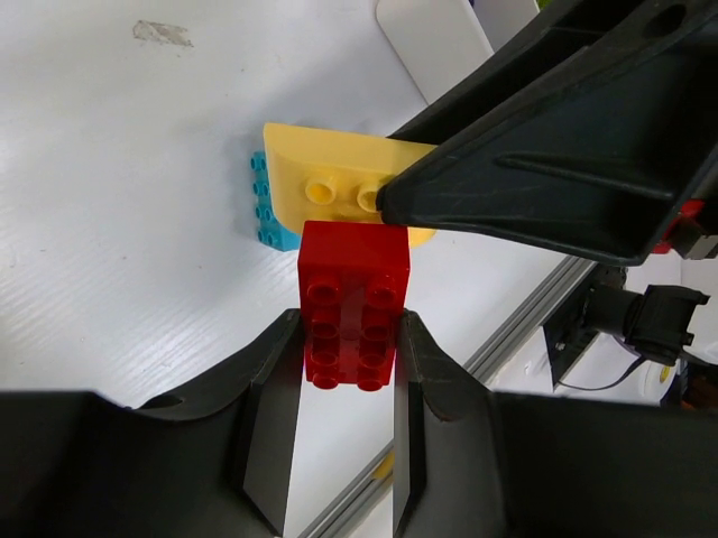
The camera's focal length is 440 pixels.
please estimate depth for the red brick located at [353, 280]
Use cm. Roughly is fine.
12
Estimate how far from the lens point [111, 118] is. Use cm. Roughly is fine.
24
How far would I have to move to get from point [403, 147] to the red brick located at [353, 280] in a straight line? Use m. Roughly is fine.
0.05
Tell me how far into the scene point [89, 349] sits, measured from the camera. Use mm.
258
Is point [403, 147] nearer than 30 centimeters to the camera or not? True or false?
True.
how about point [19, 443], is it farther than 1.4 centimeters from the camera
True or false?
True.
